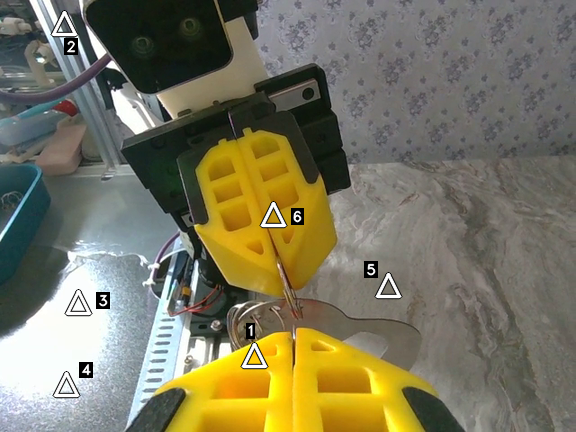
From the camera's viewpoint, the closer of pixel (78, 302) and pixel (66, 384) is pixel (66, 384).
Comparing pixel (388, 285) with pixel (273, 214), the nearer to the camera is pixel (273, 214).
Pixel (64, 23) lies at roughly 537 mm from the camera.
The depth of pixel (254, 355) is 77 mm.
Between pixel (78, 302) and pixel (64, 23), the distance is 424 mm.
